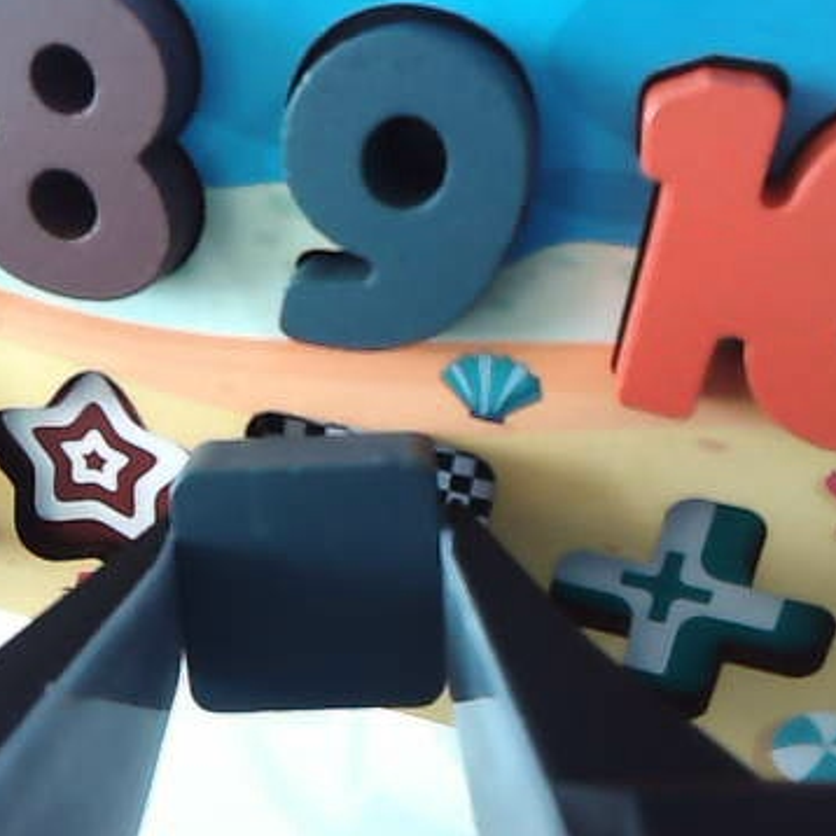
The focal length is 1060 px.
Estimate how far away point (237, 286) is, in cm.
13.5
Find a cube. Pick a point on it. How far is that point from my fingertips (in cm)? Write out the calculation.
Where the fingertips would meet: pixel (311, 540), depth ≈ 13.7 cm
Cube: pixel (311, 570), depth ≈ 12.5 cm
Ahead = object depth - fingertip depth = 12.5 - 13.7 = -1.2 cm
Right of the fingertips ≈ 0.1 cm
Down from the fingertips ≈ 0.2 cm
Distance = sqrt(ahead^2 + right^2 + down^2) = sqrt((-1.2)^2 + 0.1^2 + 0.2^2) = 1.2 cm
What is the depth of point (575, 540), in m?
0.140
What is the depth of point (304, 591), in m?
0.126
